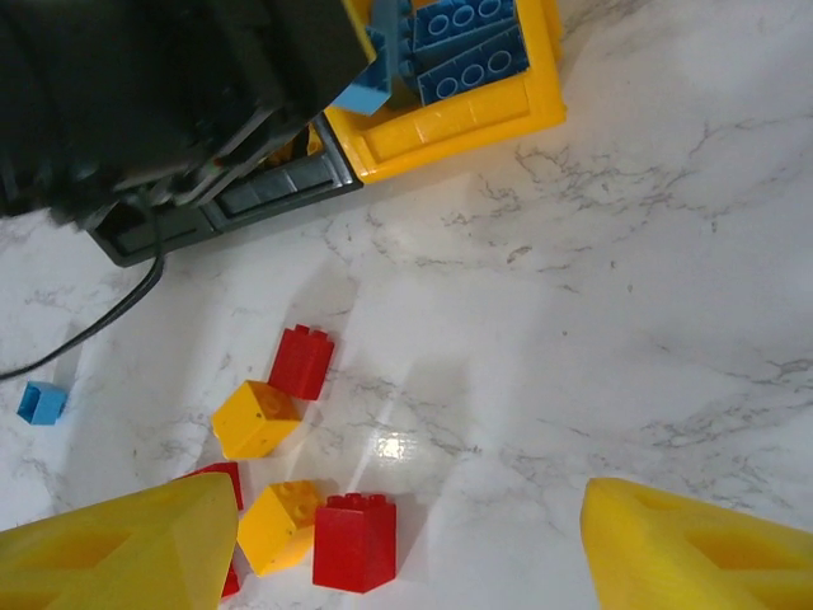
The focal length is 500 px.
Working leftmost-first in the camera view, which should be grasped before the other, the blue brick located at (x=496, y=60) or the yellow brick located at (x=255, y=420)?
a: the blue brick
b: the yellow brick
Answer: b
To grab the blue brick located at (x=496, y=60) from the side while staying clear of the yellow lego located at (x=275, y=534), approach from its left or right side, camera's view?
a: left
b: right
Answer: b
Which side edge of the frame is the yellow lego located at (x=275, y=534) farthest from: left or right?
a: left
b: right
Answer: b
If each half of the frame held a separate inventory, which half's inventory, right or left, would be missing the yellow brick located at (x=255, y=420)?
a: right
b: left
Answer: a
If the image is revealed gradually from the bottom up, which of the yellow lego located at (x=275, y=534) or the blue brick located at (x=496, y=60) appears first?
a: the blue brick
b: the yellow lego
Answer: b
With y measured upward from the image's bottom edge, is the y of the yellow lego located at (x=275, y=534) less than the y of the yellow brick located at (x=255, y=420)?
a: no
b: yes
Answer: b
